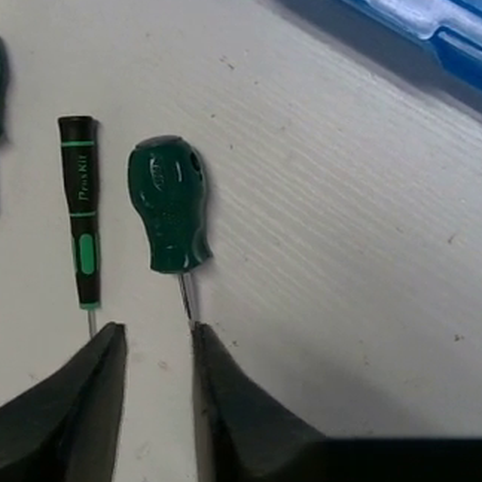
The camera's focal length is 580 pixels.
After mirroring the image horizontally, which of the two has the larger x coordinate, the black-green screwdriver at (79, 130) or the stubby green screwdriver at (164, 167)? -> The black-green screwdriver.
Would a small rightward step of the gripper, as seen by the wrist camera, shrink its side-to-side gap to the black-green screwdriver at (79, 130)? -> No.
